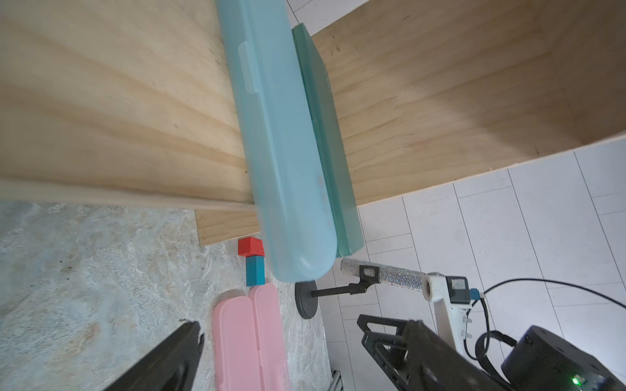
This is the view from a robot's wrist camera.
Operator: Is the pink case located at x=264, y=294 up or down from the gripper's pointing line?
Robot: down
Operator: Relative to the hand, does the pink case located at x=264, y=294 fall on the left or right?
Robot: left
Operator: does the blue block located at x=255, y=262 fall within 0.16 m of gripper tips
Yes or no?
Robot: no
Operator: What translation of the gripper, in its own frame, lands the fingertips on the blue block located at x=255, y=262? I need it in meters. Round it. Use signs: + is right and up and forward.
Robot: -0.09, -0.18, 0.26
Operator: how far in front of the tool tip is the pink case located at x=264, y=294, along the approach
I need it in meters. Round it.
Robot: 0.25
